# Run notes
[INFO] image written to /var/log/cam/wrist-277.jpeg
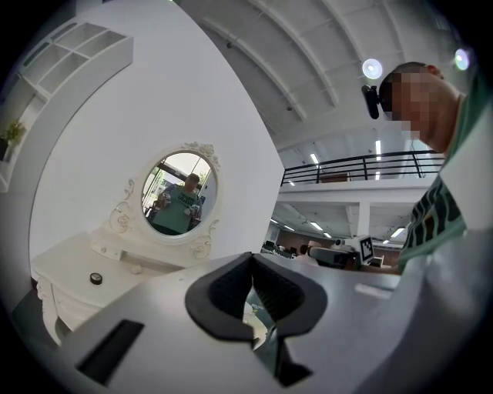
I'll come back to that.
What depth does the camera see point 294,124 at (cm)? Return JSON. {"answer_cm": 450}
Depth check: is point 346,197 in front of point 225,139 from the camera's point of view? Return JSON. {"answer": false}
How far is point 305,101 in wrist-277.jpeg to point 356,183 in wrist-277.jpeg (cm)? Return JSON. {"answer_cm": 374}
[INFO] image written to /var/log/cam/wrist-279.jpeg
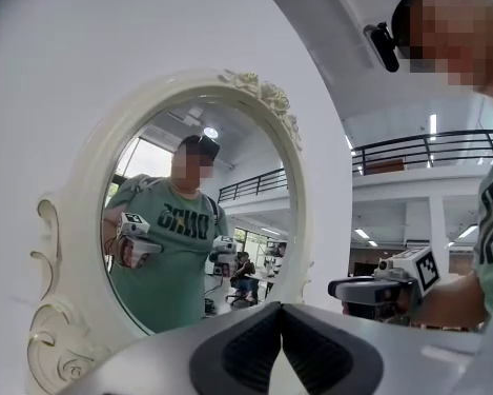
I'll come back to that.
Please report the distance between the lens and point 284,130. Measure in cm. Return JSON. {"answer_cm": 45}
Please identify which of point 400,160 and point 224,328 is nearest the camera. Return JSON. {"answer": "point 224,328"}
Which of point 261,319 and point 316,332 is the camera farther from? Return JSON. {"answer": "point 261,319"}
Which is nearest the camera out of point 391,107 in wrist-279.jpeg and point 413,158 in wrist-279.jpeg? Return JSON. {"answer": "point 413,158 in wrist-279.jpeg"}
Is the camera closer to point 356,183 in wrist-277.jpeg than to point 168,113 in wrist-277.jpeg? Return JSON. {"answer": false}
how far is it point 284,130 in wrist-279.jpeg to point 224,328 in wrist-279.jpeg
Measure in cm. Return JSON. {"answer_cm": 48}
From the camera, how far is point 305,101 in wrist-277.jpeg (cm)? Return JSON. {"answer_cm": 350}
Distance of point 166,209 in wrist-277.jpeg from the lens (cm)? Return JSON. {"answer_cm": 64}
